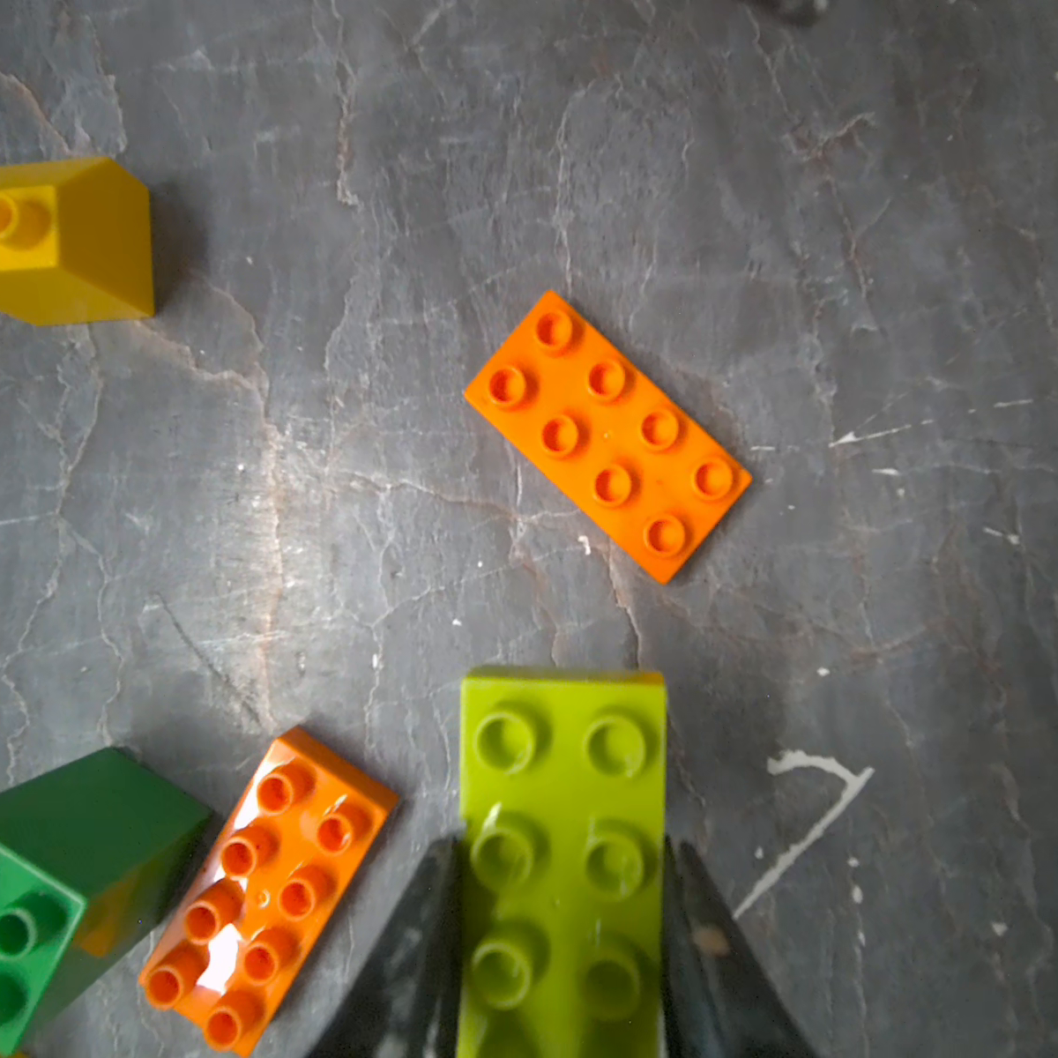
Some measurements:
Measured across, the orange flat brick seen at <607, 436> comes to 1.2 inches.
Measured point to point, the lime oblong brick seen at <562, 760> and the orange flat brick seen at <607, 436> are 2.8 inches apart.
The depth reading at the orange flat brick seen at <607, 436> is 5.4 inches.
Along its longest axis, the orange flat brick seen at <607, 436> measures 2.5 inches.
